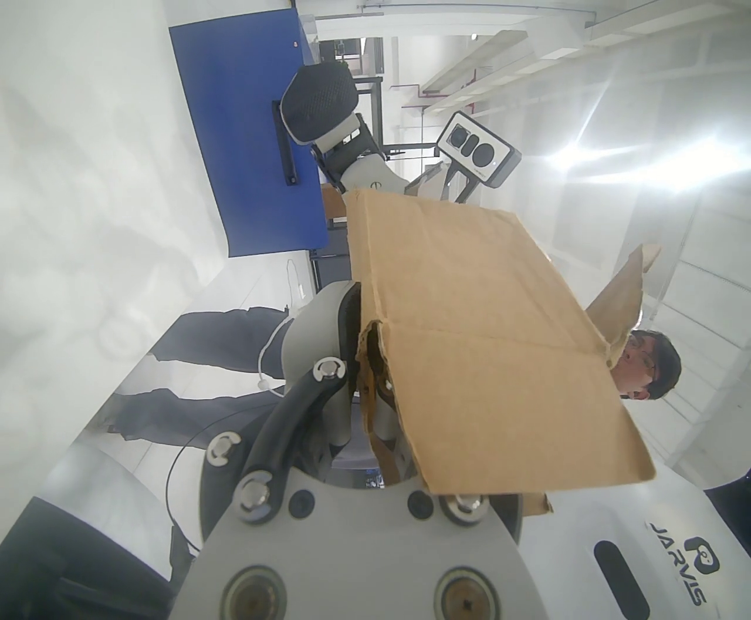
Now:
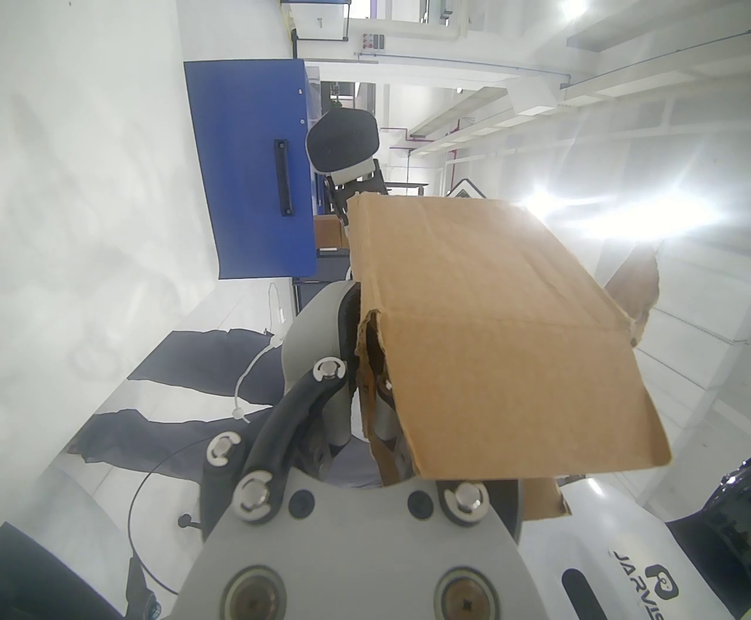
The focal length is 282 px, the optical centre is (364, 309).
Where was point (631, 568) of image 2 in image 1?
[669, 541]
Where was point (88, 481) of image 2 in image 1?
[128, 458]
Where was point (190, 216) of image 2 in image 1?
[191, 192]
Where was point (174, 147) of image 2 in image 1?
[166, 119]
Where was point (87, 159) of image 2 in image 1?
[71, 137]
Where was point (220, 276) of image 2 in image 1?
[230, 254]
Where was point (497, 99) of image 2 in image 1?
[516, 43]
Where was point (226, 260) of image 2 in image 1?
[235, 237]
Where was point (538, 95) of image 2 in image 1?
[562, 36]
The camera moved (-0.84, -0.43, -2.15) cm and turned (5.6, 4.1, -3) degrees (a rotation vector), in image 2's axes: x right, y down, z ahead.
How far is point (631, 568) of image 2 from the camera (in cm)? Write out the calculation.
In image 1: (669, 541)
Lens distortion: too large to triangulate
Depth ≈ 24.1 cm
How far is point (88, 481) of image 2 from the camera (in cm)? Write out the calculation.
In image 1: (128, 458)
Lens distortion: too large to triangulate
Depth ≈ 83.5 cm
